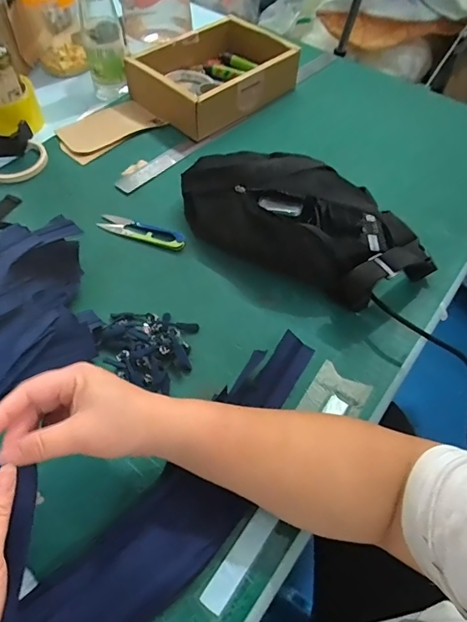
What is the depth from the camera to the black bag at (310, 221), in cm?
52.3
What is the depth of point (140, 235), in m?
0.549
